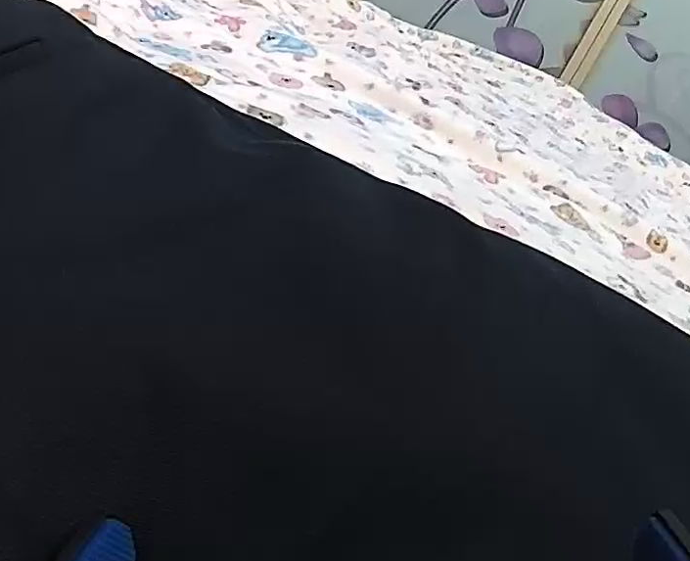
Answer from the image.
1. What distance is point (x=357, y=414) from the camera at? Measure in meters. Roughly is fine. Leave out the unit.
0.15
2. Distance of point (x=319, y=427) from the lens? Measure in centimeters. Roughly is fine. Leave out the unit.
14
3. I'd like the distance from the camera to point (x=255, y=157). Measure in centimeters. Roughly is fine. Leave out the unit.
22
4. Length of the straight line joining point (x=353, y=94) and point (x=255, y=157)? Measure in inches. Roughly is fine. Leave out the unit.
12
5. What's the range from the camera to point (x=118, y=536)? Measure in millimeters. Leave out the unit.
94
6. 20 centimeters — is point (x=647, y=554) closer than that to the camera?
Yep.
